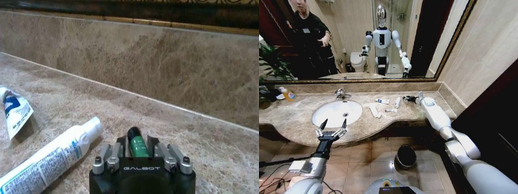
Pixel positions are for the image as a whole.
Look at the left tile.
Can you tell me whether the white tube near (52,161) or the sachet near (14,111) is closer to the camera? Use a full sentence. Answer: In the depth comparison of the white tube near (52,161) and the sachet near (14,111), the closer one is the white tube.
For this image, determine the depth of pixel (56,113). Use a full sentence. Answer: The camera depth at pixel (56,113) is 0.289 m.
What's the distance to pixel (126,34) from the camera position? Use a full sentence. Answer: From the lens, pixel (126,34) is about 0.281 m away.
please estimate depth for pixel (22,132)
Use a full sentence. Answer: The range from the camera to pixel (22,132) is 0.255 m.
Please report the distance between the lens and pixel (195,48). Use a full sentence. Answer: In camera coordinates, pixel (195,48) has a depth of 0.235 m.
